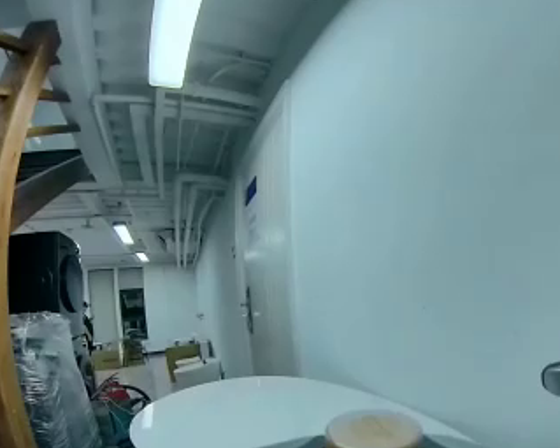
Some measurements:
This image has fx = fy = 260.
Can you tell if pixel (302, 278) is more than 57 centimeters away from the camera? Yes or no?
yes
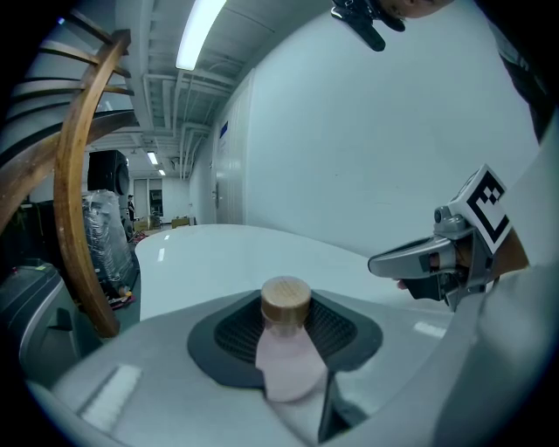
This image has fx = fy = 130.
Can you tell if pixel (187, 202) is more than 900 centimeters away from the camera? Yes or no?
no
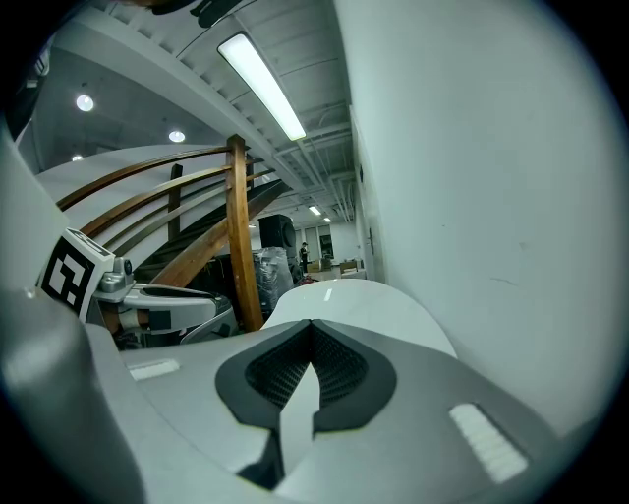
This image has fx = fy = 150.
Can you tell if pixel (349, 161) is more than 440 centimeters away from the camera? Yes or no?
no
